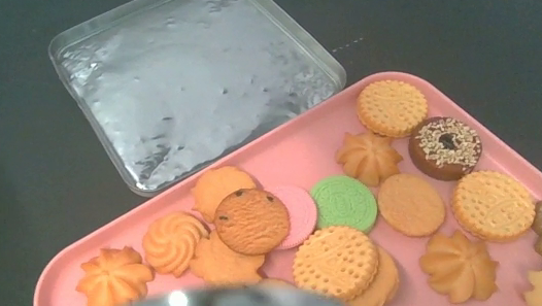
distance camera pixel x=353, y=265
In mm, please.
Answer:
Roughly 240 mm
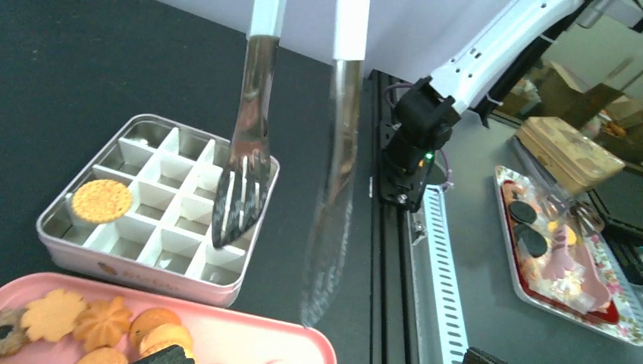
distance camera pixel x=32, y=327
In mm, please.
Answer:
Roughly 259 mm
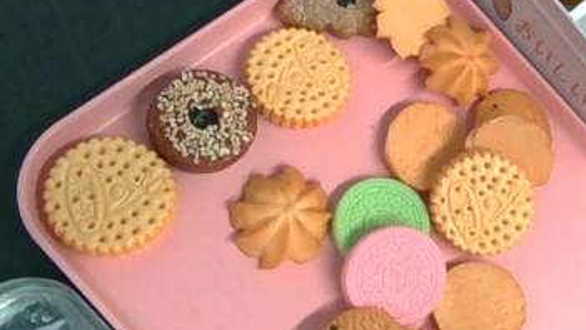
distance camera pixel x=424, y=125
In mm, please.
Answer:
Roughly 337 mm
